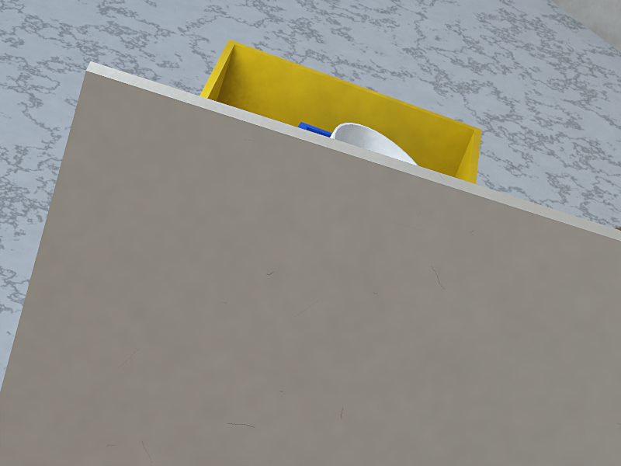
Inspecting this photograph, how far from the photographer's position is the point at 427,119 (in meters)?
2.306

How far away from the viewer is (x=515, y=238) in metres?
1.364

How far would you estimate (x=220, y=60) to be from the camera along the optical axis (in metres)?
2.232

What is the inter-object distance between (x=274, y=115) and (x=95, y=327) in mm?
945

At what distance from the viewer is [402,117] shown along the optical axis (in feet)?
7.578

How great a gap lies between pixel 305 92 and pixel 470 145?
0.258 metres

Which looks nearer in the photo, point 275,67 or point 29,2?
point 275,67

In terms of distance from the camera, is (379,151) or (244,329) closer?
(244,329)

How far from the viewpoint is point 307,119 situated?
2.333 meters

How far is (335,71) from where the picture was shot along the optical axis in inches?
191.73

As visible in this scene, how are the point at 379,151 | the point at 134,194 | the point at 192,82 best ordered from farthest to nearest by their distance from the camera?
the point at 192,82
the point at 379,151
the point at 134,194

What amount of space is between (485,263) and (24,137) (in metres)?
2.715

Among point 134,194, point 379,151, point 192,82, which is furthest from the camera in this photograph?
point 192,82

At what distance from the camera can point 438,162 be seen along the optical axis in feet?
7.665

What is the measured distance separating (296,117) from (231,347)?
0.936 meters

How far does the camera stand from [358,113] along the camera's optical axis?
7.601ft

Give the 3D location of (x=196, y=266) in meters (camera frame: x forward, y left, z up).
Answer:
(1.402, 0.103, -0.030)

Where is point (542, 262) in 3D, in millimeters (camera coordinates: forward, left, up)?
(1375, -206, -27)

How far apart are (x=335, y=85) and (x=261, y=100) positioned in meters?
0.116

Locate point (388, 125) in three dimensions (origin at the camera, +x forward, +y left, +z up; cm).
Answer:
(231.9, -11.7, 16.1)

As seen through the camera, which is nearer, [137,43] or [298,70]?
[298,70]

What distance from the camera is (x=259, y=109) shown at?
233.6 cm

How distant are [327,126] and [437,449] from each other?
0.930 m
